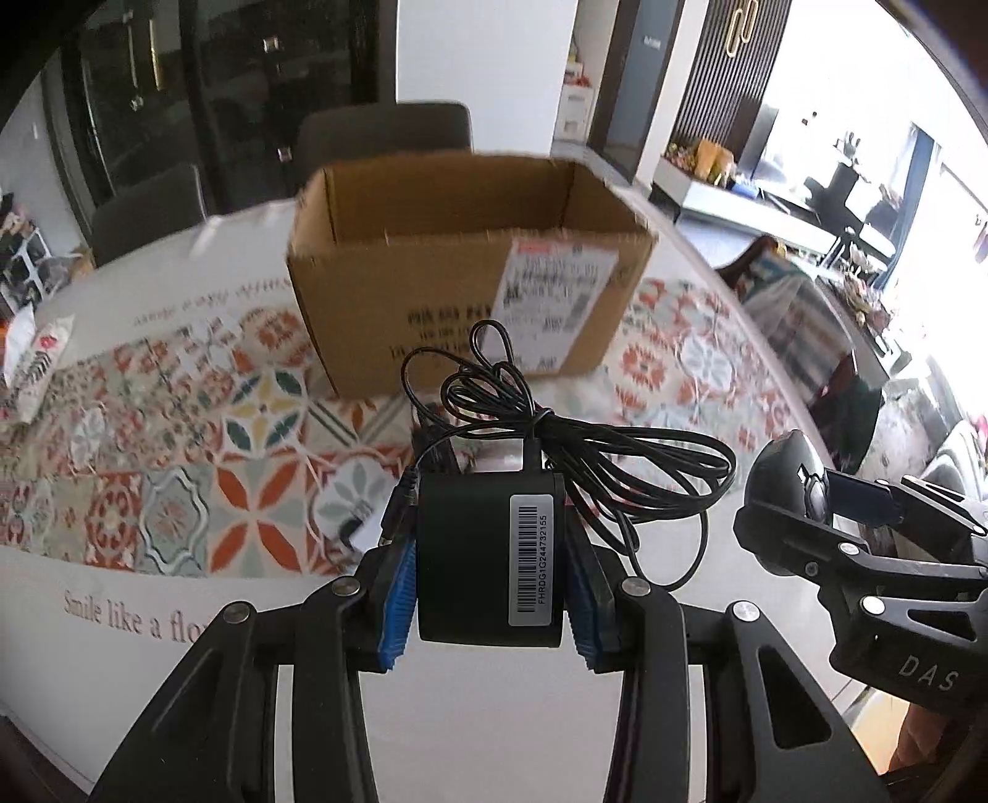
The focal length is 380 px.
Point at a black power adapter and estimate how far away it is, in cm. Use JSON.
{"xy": [492, 572], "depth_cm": 9.6}
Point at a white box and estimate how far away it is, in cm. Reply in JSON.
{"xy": [578, 99], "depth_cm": 242.2}
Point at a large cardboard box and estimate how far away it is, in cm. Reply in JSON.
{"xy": [406, 249], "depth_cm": 18.7}
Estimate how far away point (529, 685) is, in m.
0.21
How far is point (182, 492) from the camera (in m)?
0.24
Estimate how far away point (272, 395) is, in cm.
30.2
